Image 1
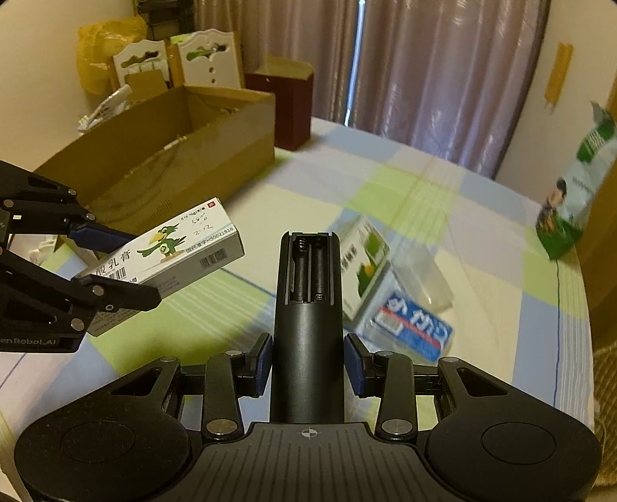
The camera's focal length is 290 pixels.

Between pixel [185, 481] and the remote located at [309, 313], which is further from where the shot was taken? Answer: remote located at [309, 313]
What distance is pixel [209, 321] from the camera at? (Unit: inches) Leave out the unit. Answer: 11.5
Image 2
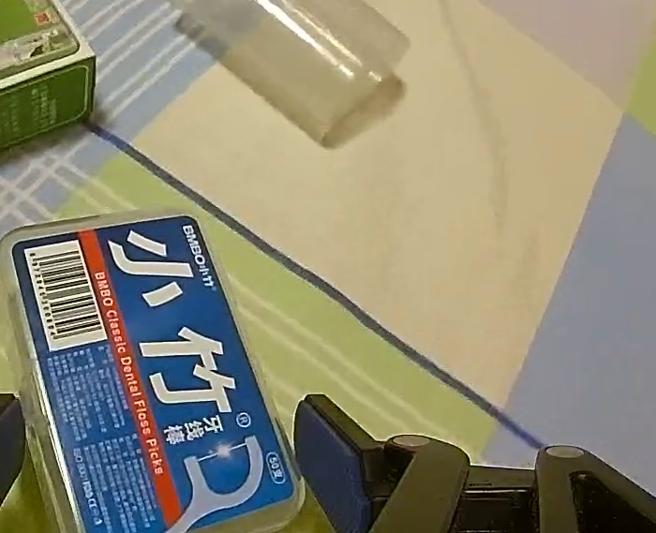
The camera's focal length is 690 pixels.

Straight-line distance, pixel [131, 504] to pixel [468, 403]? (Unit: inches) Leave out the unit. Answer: 4.9
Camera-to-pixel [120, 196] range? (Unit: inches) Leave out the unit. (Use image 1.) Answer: 9.8
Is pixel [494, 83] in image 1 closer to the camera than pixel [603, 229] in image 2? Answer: No
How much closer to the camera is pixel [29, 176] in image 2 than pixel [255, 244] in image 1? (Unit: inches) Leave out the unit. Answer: 6.9
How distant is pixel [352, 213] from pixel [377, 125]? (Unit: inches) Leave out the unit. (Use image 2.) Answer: 1.6
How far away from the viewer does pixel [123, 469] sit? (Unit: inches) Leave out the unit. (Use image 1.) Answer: 1.4
